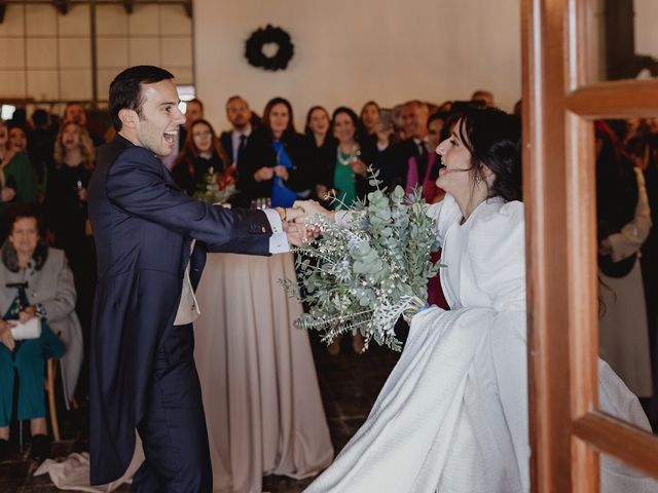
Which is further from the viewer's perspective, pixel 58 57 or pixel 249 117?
pixel 58 57

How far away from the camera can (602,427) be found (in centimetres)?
142

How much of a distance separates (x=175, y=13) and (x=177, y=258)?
7.89 meters

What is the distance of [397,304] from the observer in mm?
2545

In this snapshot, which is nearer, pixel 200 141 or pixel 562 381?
pixel 562 381

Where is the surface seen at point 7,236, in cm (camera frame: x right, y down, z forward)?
(-180, -5, 521)

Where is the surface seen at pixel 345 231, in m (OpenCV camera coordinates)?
(0.05, -0.04, 2.62)

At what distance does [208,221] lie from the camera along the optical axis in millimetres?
2898

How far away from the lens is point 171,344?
2.90m

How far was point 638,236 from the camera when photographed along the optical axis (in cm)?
194

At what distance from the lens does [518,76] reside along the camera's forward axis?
10.4 meters

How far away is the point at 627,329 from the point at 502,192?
0.70m

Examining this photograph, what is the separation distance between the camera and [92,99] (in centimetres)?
1020

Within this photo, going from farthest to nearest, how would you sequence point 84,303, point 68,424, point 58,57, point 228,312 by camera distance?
point 58,57 → point 84,303 → point 68,424 → point 228,312

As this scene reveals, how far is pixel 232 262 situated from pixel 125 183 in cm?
137

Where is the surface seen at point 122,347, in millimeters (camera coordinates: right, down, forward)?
(-636, 313, 2865)

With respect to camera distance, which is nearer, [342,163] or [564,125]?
[564,125]

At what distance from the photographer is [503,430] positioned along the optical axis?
237cm

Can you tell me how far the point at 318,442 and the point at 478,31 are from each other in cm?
718

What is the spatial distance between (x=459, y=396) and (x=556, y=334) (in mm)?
870

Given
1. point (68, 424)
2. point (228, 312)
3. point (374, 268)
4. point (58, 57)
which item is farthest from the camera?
point (58, 57)

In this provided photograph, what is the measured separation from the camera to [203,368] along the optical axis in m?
4.11

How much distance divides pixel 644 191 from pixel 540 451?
0.94 metres
